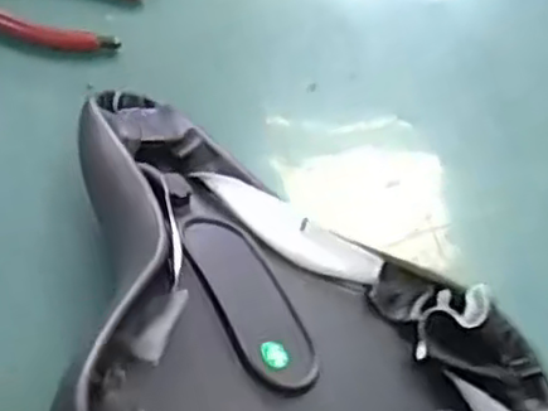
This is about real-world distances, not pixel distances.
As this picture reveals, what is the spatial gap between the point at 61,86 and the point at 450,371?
0.225 m

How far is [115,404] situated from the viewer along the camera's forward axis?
24.3 centimetres

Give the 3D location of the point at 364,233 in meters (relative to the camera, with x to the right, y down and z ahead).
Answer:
(0.038, 0.012, 0.405)

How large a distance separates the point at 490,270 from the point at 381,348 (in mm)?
104

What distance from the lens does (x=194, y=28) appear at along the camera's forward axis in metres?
0.449

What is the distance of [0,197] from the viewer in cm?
38.3

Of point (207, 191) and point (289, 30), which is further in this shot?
point (289, 30)

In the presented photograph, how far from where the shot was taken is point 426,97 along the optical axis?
1.488 ft

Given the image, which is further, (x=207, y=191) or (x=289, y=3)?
(x=289, y=3)

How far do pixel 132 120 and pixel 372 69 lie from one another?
0.492 feet

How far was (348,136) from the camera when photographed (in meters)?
0.435

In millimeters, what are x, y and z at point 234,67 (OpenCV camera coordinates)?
(-22, -73, 444)

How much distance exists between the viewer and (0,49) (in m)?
0.415

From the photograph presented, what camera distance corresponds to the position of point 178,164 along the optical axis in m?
0.362

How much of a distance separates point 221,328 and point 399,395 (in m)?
0.068

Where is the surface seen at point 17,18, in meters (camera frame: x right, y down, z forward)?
(-0.136, -0.099, 0.426)

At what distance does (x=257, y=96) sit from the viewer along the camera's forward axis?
437 mm

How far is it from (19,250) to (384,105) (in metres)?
0.199

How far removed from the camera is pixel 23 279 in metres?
0.367

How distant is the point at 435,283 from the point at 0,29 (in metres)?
0.247
